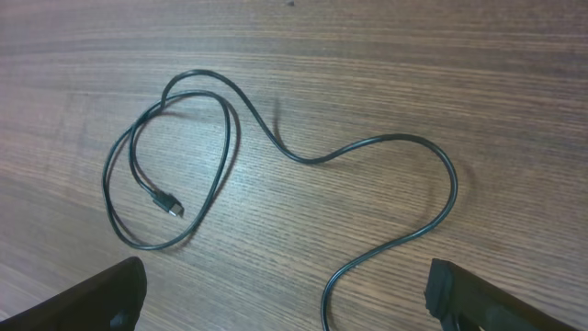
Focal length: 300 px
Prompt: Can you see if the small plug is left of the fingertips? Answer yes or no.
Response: Yes

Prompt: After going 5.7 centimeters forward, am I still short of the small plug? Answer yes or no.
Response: Yes

